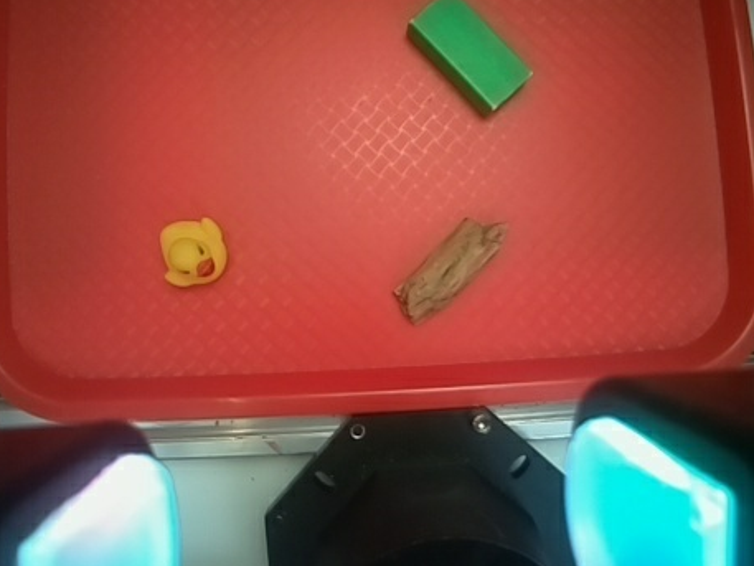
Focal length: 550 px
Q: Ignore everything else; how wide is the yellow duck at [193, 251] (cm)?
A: 3.1 centimetres
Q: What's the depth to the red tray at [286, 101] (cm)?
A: 27.4 centimetres
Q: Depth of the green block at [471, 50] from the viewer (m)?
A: 0.268 metres
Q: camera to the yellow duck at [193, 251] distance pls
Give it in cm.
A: 26.3 centimetres
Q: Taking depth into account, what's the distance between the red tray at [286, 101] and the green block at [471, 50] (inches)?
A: 3.8 inches
